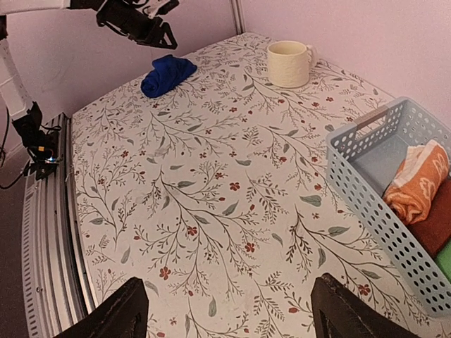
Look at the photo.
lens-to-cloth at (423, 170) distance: 0.243 metres
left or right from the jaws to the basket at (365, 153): Right
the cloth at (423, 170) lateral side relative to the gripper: Right
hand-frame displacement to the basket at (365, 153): Right 0.235 metres; down 0.044 metres; forward 0.272 metres
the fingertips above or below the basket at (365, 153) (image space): Below
